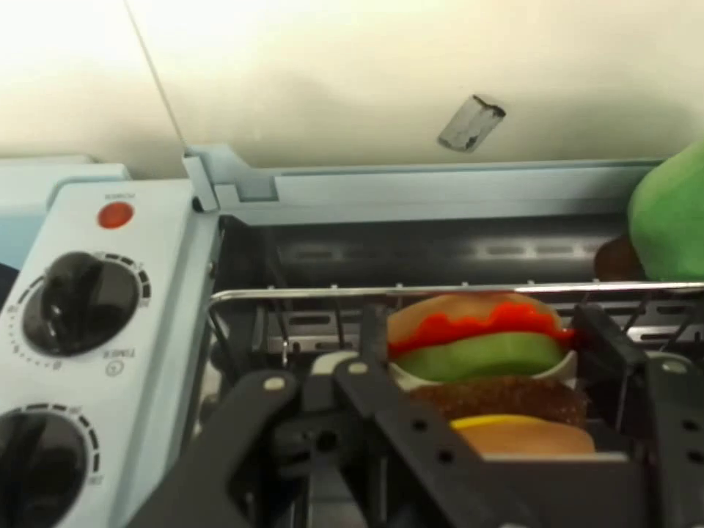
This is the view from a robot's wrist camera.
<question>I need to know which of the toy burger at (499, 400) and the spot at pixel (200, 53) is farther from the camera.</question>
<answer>The spot at pixel (200, 53).</answer>
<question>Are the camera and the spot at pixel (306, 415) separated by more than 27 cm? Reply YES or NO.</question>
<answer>NO.</answer>
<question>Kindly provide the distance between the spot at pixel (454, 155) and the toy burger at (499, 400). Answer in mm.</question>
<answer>125 mm.</answer>
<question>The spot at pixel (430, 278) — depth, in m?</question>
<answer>0.305 m.</answer>
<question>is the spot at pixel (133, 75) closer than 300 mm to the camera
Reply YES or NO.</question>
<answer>YES.</answer>
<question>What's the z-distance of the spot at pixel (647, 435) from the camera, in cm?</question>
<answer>9.4 cm.</answer>
